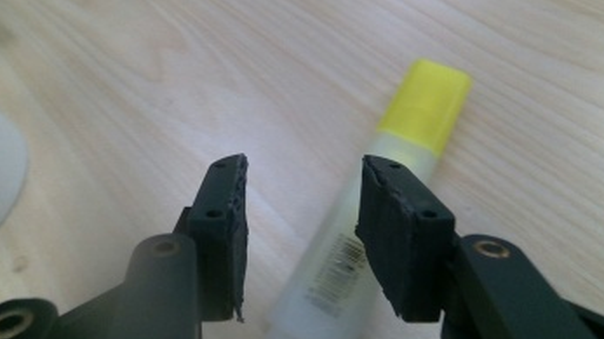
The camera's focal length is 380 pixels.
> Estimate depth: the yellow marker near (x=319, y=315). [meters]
0.121 meters
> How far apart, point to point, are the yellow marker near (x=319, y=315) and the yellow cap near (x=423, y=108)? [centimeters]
8.2 centimeters
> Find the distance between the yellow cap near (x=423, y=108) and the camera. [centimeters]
13.9 centimeters
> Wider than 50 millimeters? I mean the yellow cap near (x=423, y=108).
No
